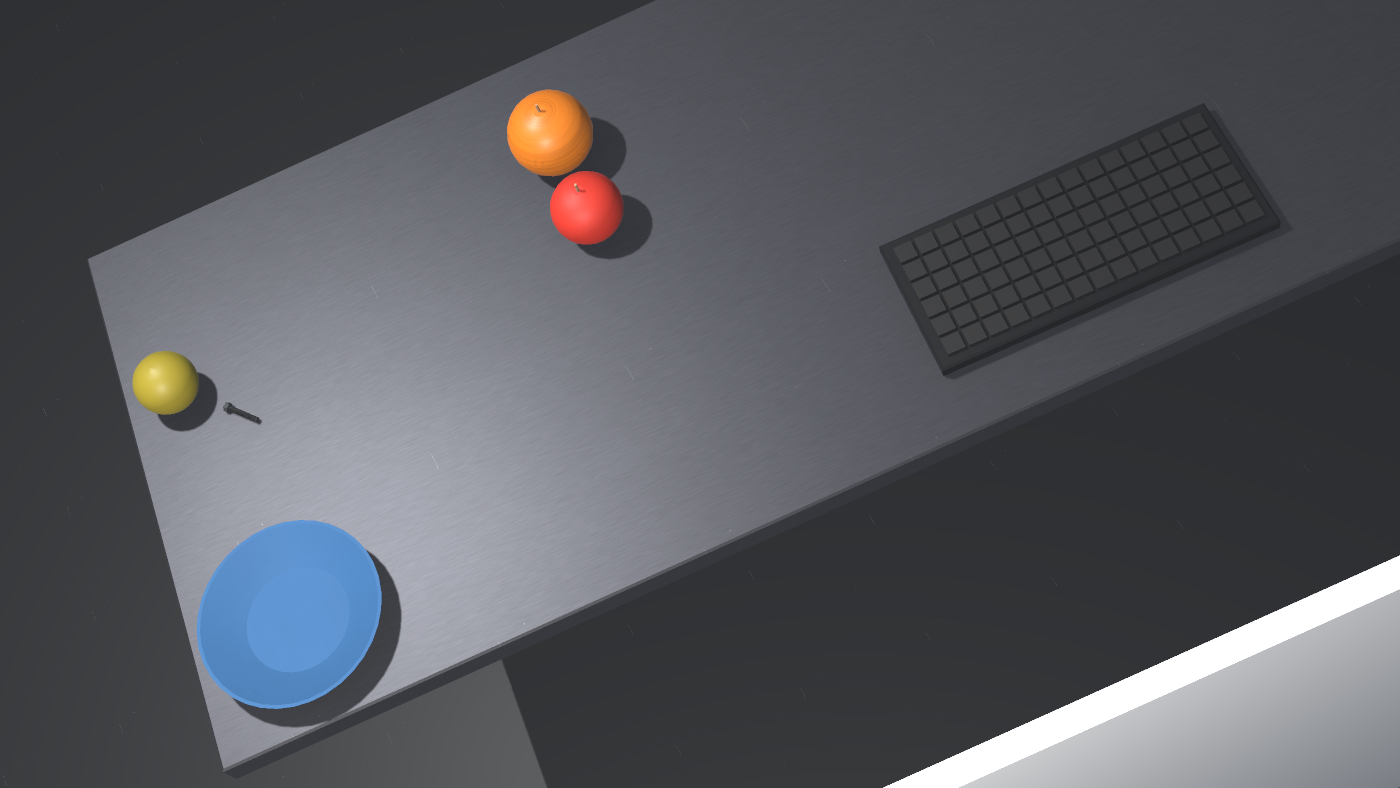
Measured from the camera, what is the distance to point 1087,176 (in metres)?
1.469

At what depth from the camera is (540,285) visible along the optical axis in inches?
61.00

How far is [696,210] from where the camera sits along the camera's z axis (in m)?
1.549

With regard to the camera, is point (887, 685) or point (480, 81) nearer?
point (480, 81)

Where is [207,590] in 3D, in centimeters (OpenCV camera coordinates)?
(-41.3, 16.5, 146.4)

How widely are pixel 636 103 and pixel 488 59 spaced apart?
3.945ft

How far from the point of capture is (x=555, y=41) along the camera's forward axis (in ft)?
8.986

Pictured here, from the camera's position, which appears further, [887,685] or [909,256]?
[887,685]

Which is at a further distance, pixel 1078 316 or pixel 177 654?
pixel 177 654

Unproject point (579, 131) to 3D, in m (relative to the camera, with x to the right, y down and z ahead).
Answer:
(-0.107, -0.232, 1.544)

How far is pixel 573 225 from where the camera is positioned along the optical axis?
1.513 m

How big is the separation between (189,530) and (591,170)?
47.7 centimetres

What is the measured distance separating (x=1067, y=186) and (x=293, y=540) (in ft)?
2.356

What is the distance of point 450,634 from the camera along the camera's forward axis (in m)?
1.431

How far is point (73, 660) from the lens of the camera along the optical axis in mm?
2462

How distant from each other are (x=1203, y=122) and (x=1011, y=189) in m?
0.169

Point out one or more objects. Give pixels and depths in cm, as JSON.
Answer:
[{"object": "keyboard", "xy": [1077, 238], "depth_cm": 144.7}]

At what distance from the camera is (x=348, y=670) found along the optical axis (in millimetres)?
1410
